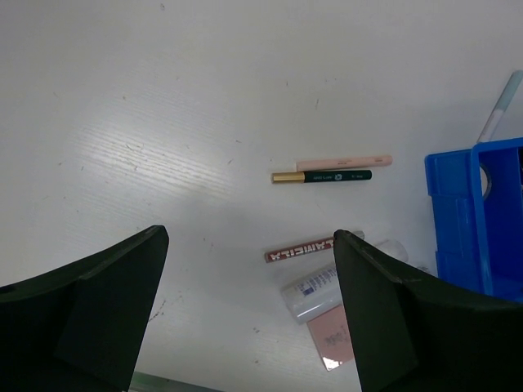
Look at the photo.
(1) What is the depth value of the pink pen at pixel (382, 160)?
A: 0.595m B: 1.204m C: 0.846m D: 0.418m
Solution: D: 0.418m
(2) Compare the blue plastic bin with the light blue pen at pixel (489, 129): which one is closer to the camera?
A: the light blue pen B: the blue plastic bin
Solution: B: the blue plastic bin
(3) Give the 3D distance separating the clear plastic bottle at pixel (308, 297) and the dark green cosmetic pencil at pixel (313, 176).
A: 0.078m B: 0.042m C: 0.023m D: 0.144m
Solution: D: 0.144m
